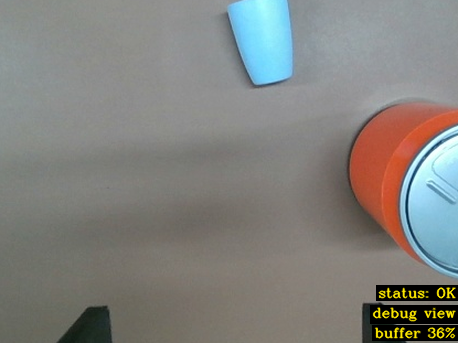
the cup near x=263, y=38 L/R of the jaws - Right.
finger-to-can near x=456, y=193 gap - 32 cm.
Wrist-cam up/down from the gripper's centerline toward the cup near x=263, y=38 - Up.
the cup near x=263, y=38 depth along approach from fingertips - 38 cm.
